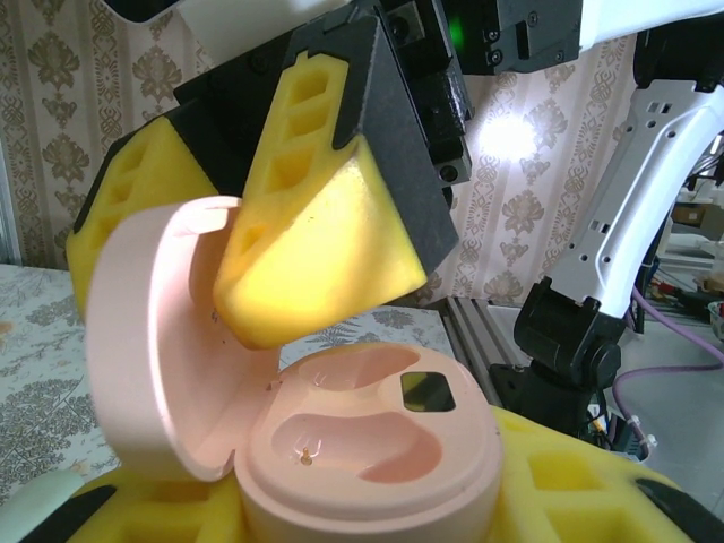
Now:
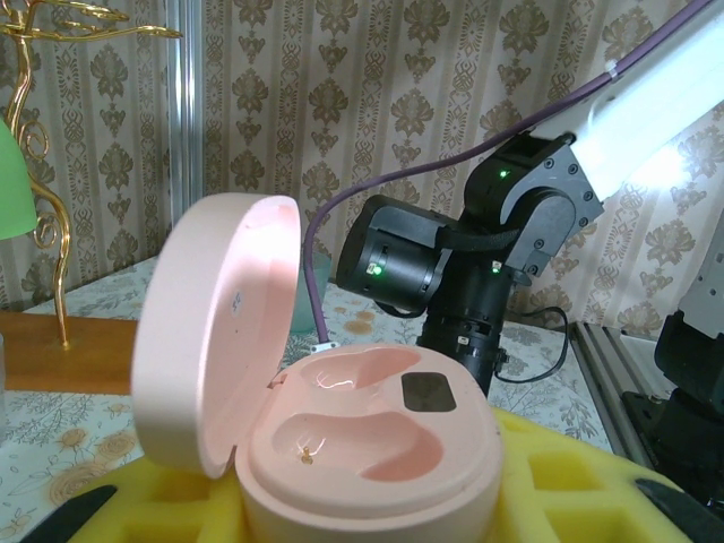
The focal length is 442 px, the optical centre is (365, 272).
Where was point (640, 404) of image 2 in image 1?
[506, 375]
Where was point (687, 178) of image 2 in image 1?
[533, 149]
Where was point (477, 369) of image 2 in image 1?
hidden
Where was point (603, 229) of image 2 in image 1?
[464, 203]
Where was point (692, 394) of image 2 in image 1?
[548, 364]
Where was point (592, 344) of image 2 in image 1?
[462, 318]
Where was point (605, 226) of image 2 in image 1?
[465, 200]
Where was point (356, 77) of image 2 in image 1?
[188, 45]
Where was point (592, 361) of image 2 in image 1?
[462, 336]
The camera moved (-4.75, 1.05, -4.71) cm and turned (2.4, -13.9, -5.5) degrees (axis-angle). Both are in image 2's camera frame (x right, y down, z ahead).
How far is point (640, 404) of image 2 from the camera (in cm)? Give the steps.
In image 1: (506, 375)
Lens distortion: small
With the camera's turn undone = (506, 375) rotated by (-2.4, 13.9, 5.5) degrees = (626, 428)
Parallax in y = 428 - 404 = 24 px
Pixels from centre = 428 - 272 = 156 px
Depth = (focal length · move down - pixels from centre · move ahead) / parallax = (442 · 1.05 - 156 · (-4.71)) / 24 = (464.1 - (-734.76)) / 24 = 1198.86 / 24 = 50.0 cm
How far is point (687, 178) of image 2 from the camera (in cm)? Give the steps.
In image 1: (533, 149)
Lens distortion: small
With the camera's turn undone = (533, 149) rotated by (-2.4, 13.9, 5.5) degrees = (681, 177)
Parallax in x = 681 - 687 = -6 px, too small to triangulate
Depth by eye ≈ 63.4 cm
